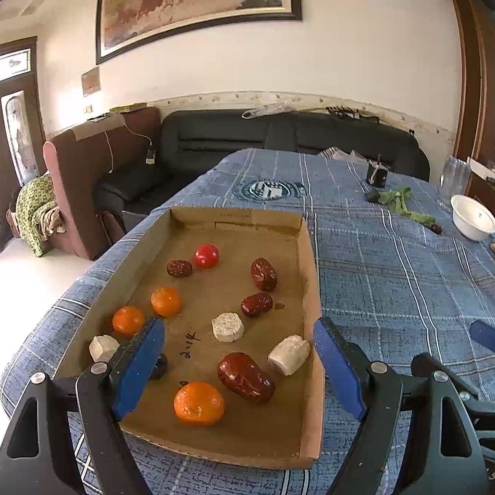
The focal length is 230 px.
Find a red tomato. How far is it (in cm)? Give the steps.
Pixel: (207, 255)
Edges: (194, 256), (219, 256)
Apparent size = 219 − 194 = 25 px
Real size ≈ 2.9 cm
Distance = focal length × real size ÷ apparent size = 230 × 2.9 ÷ 25 = 26.7 cm
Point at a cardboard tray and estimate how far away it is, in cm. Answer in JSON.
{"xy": [279, 433], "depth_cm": 13.7}
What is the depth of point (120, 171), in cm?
132.0
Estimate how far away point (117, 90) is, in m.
1.559
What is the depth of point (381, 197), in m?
0.446
